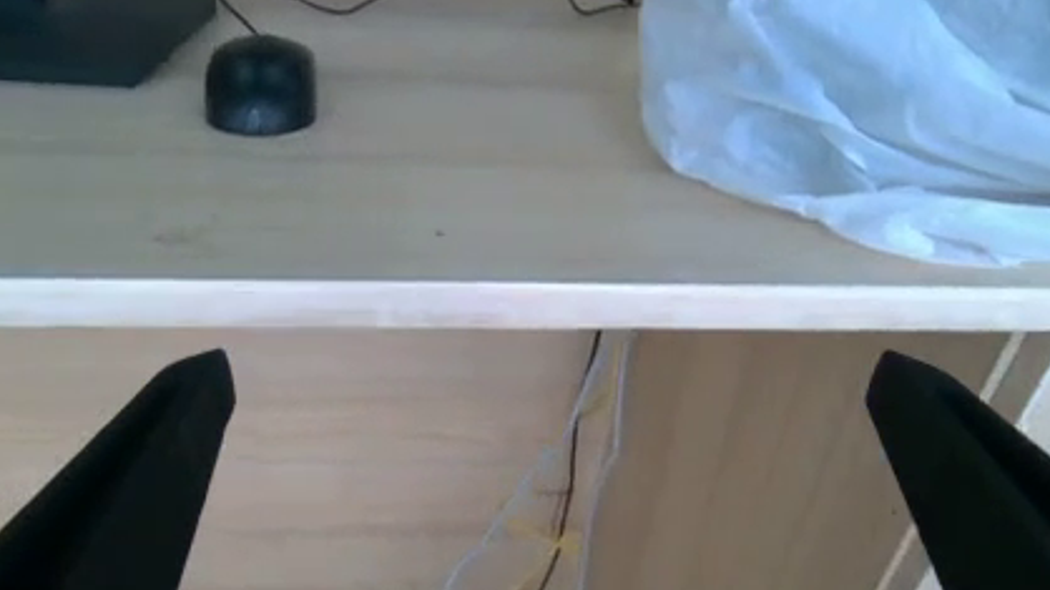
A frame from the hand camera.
Q1. Does the left side of the frame lie nearer to the white bag at pixel 980,101 than the right side does?
A1. no

Q2. In a top-bottom mirrored copy of this photo, which side shows the white bag at pixel 980,101, left or right?
A2. right

Q3. When the mouse is dragged toward the photo's centre, which side of it trails, left or right?
A3. left

Q4. If someone blew on the mouse from the side facing away from the middle of the photo, which way would it drift in the image, left or right?
A4. right

